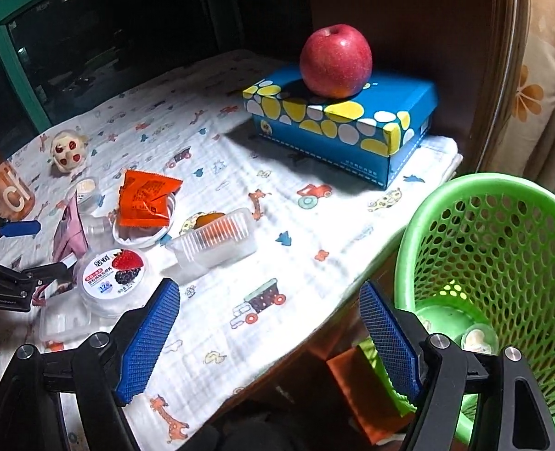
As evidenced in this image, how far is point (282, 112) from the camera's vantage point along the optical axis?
327 mm

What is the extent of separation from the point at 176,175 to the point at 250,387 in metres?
0.310

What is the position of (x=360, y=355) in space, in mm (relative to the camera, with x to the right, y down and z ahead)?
(130, 203, 397)

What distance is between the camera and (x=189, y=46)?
0.687 metres

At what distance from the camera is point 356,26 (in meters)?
0.331

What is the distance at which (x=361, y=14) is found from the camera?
31.0 cm

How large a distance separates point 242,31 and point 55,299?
0.852m

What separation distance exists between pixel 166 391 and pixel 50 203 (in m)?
0.445

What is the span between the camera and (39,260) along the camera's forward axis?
330mm

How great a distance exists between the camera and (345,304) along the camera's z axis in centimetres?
24.7

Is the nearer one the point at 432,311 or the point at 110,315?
the point at 110,315

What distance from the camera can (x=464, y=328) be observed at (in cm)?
35.5

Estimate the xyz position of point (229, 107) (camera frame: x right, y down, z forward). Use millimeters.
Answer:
(-92, -224, 504)

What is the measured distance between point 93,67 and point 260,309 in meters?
0.738

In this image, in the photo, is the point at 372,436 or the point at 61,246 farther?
the point at 372,436

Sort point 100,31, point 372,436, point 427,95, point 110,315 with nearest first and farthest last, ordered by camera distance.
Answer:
1. point 110,315
2. point 427,95
3. point 372,436
4. point 100,31

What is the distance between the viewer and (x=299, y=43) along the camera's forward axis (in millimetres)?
598

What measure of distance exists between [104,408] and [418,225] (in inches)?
8.96

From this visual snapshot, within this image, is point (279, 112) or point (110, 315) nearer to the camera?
point (110, 315)

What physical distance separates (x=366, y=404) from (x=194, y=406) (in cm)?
33.0

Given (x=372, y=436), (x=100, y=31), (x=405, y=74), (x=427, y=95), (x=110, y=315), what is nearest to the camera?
(x=110, y=315)

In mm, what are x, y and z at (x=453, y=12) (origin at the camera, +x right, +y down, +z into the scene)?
(210, -243, 211)

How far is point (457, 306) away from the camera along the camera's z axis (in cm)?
37.5
